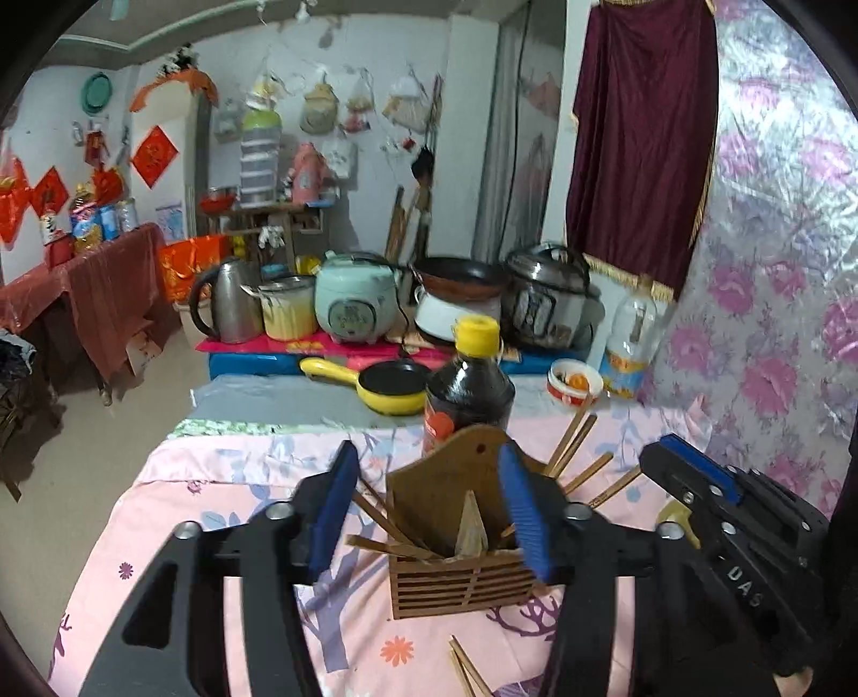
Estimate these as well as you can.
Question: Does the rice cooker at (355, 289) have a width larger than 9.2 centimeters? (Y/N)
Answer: Y.

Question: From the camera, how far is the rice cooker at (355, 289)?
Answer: 73.7 centimeters.

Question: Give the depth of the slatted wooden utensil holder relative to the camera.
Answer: 26.0 centimeters.

